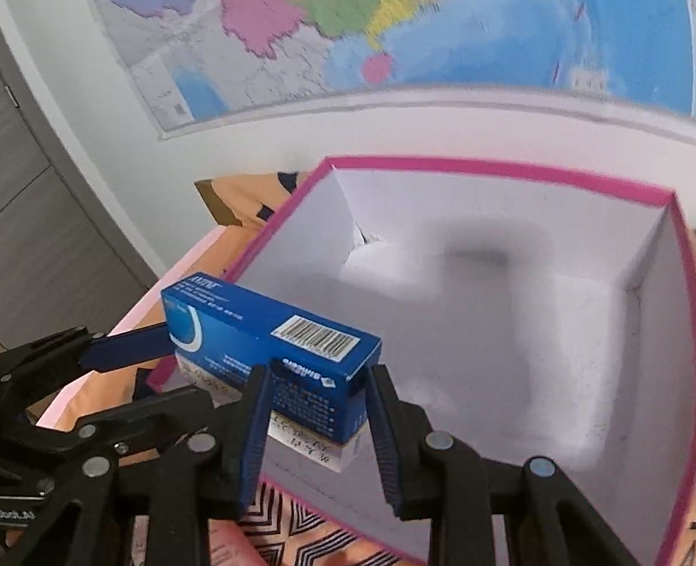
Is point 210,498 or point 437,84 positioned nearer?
point 210,498

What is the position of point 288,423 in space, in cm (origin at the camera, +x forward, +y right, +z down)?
(13.9, -2.4, 5.9)

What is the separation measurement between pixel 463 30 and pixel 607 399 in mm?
287

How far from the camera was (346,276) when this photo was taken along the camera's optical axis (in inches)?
13.62

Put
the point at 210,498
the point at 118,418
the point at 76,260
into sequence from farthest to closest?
the point at 76,260 → the point at 118,418 → the point at 210,498

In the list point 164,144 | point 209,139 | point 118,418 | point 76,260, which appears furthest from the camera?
point 76,260

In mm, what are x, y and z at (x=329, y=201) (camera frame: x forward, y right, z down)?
(316, -16, -74)

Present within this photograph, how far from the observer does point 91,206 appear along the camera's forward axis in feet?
3.46

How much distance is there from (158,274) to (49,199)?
58.0 centimetres

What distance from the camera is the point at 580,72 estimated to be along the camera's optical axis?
0.18m

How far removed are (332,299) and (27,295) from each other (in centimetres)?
127.1

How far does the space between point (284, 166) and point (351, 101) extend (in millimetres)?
167

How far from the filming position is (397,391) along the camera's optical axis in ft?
0.83

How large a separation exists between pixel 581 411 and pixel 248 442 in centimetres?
22.3

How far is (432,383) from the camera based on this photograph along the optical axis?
24.9 cm

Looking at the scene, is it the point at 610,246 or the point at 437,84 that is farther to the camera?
the point at 437,84

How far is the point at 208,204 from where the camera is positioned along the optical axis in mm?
570

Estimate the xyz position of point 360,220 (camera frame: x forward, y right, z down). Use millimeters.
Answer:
(349, 13, -62)

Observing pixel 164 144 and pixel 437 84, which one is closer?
pixel 437 84

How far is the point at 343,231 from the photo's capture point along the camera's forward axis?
0.34 m

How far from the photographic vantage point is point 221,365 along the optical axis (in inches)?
5.84

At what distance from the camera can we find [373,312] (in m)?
0.31

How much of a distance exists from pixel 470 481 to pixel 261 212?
459mm
